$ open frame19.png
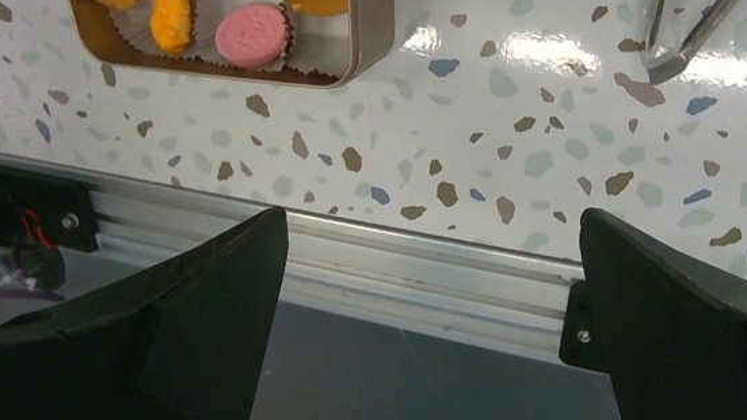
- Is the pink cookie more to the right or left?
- Left.
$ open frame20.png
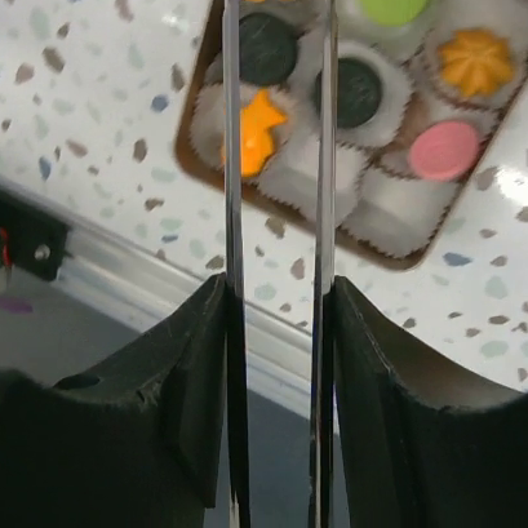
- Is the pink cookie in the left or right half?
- Right.
